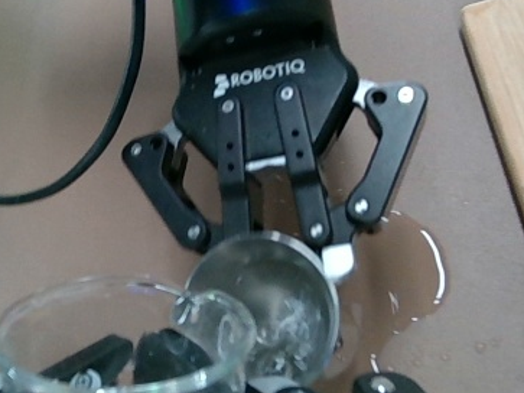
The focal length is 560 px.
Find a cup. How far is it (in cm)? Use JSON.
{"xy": [120, 369], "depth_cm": 12.3}
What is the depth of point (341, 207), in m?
0.19
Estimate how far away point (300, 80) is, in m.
0.21
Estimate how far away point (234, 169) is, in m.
0.20
